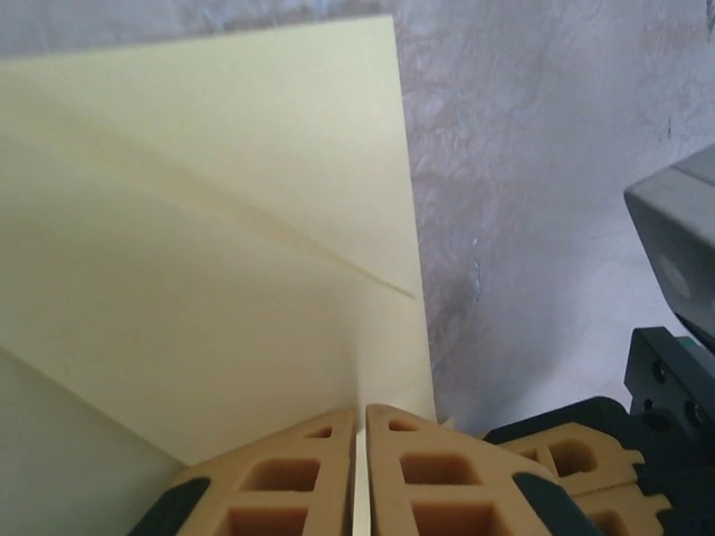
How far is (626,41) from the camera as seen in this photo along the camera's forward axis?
16.2 centimetres

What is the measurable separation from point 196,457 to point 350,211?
0.050 m

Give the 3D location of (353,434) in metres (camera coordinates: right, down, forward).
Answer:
(0.000, 0.033, 0.084)

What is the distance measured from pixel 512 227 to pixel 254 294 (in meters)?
0.087

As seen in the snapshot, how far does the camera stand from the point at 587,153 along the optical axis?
0.157 m

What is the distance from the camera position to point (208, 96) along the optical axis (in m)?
0.061

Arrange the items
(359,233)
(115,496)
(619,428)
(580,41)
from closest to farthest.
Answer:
1. (115,496)
2. (359,233)
3. (619,428)
4. (580,41)

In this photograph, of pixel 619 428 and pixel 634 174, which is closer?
pixel 619 428

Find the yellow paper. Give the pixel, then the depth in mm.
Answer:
(223, 257), 67 mm

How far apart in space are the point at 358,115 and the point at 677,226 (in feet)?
0.201

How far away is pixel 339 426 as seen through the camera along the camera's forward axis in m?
0.080

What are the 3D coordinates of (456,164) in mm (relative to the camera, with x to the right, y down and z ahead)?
(25, -24, 104)

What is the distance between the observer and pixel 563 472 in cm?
11.6

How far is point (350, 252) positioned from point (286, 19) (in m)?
0.041

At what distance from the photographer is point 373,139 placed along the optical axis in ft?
0.275

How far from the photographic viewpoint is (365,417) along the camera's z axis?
0.318ft

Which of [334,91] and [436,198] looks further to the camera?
[436,198]

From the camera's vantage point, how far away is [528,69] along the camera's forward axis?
118 mm
